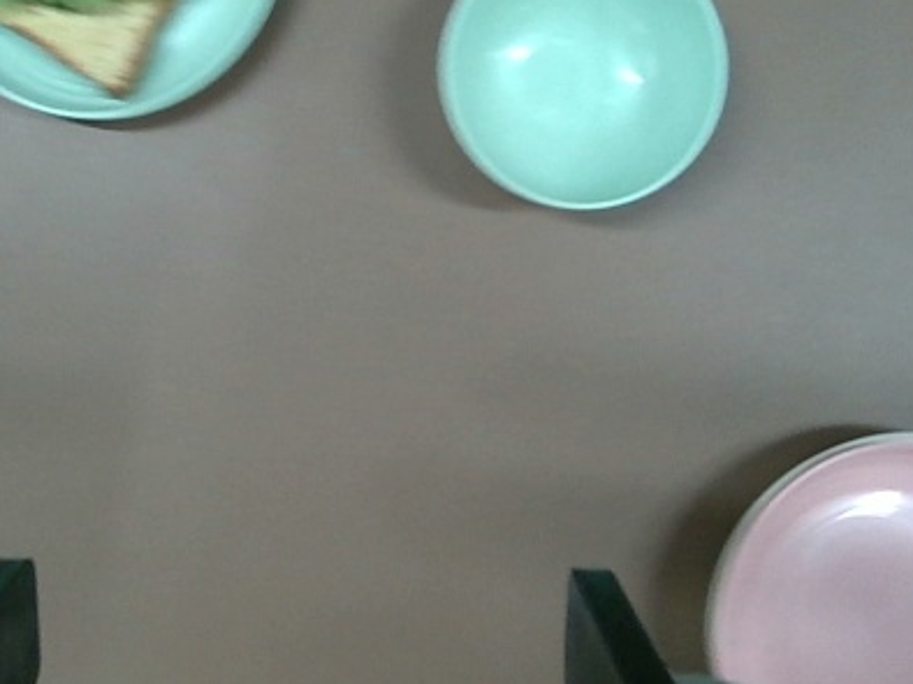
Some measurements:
From the tips of the fingers, how far forward along the approach axis is the pink plate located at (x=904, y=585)?
A: 0.18 metres
B: 0.29 metres
C: 0.11 metres
B

To grab the pink plate, do I steer left or right?
A: left
B: right
B

